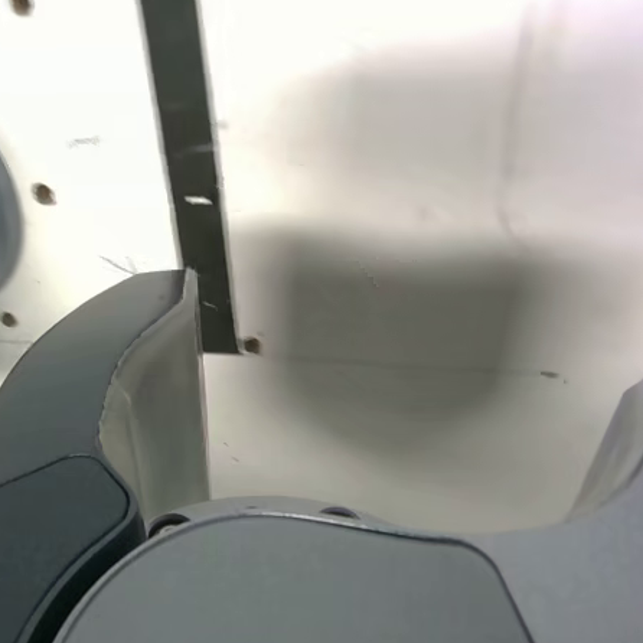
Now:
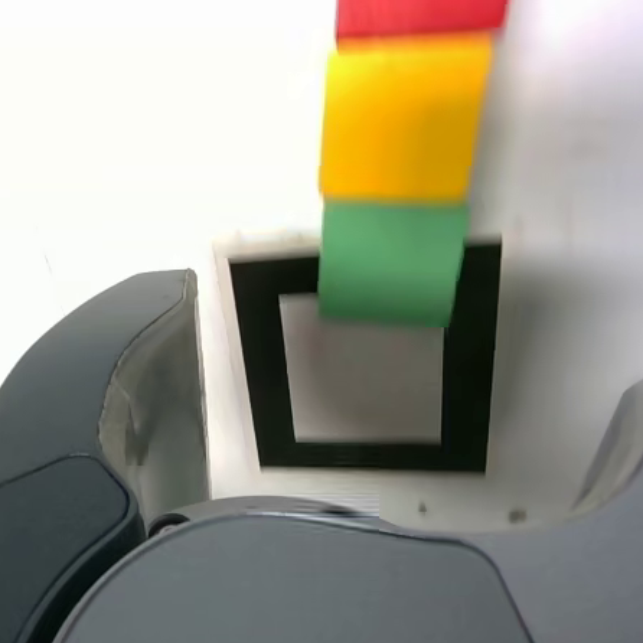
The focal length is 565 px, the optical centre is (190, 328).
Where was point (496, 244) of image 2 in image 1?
out of view
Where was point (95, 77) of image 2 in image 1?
out of view
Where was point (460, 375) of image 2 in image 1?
out of view
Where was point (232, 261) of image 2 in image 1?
out of view
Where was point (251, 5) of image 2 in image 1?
out of view
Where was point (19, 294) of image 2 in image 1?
[444, 93]
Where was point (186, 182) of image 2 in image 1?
out of view
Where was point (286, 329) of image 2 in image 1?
out of view
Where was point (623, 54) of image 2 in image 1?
out of view
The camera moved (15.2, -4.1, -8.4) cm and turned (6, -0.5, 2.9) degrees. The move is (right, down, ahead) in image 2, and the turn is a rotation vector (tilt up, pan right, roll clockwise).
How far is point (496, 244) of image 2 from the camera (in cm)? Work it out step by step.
In image 1: out of view, so can't triangulate
Estimated depth: about 19.5 cm
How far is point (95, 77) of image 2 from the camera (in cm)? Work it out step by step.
In image 1: out of view, so can't triangulate
Estimated depth: about 20.3 cm
